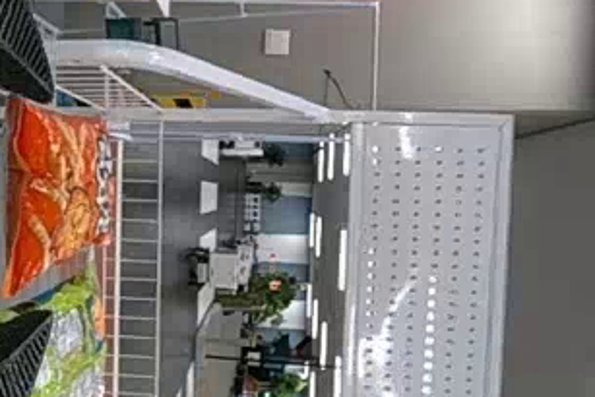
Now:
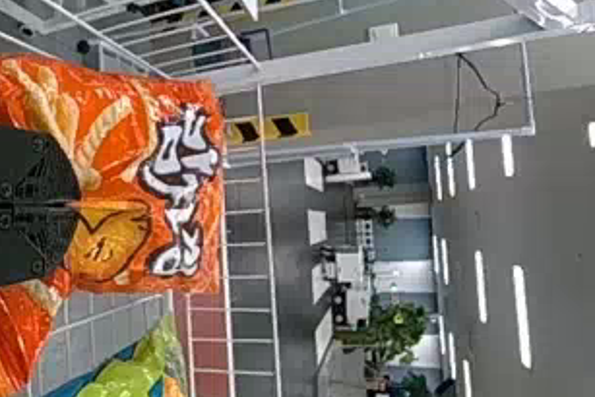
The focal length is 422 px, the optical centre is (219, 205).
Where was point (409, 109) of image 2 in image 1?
hidden
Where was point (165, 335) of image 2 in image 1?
[91, 273]
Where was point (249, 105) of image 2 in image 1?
[154, 83]
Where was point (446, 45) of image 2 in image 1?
[267, 120]
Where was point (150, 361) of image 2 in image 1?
[84, 285]
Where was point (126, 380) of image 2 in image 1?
[74, 293]
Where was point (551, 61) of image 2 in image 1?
[397, 85]
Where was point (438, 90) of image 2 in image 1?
[315, 95]
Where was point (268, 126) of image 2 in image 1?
[168, 102]
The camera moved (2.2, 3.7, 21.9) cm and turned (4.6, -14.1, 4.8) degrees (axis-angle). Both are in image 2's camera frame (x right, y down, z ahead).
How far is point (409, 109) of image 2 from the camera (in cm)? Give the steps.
Match in image 1: hidden, so can't triangulate
Estimated depth ≈ 181.3 cm
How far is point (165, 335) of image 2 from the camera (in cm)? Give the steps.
Match in image 1: (91, 273)
Lens distortion: small
Corrected for the turn = (91, 273) rotated by (-4.6, 14.1, -4.8) degrees = (205, 311)
Shift in x = 205 − 165 = 40 px
Pixels from centre = 205 − 219 = -14 px
Depth = (focal length × move right − pixels from centre × move ahead) ÷ shift = (422 × 2.2 − (-14) × 21.9) ÷ 40 = (928.4 − (-306.6)) ÷ 40 = 1235 ÷ 40 = 30.9 cm
